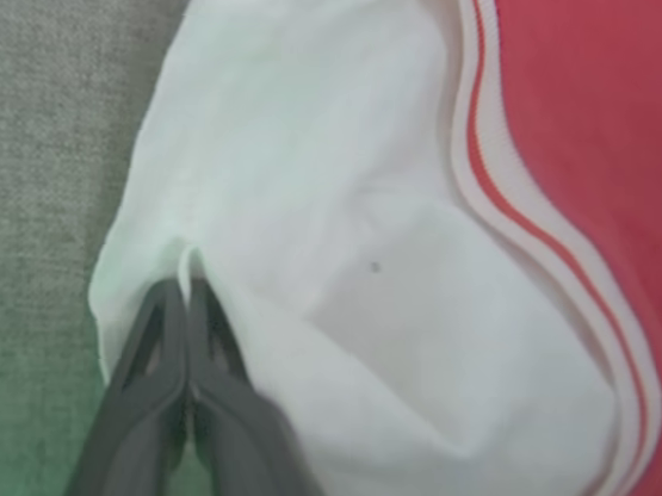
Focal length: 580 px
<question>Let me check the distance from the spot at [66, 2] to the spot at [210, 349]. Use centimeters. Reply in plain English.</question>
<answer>From the spot at [66, 2] to the spot at [210, 349] it is 6.6 cm.</answer>
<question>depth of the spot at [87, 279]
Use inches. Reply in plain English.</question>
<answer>The z-distance from the camera to the spot at [87, 279] is 3.6 in.</answer>
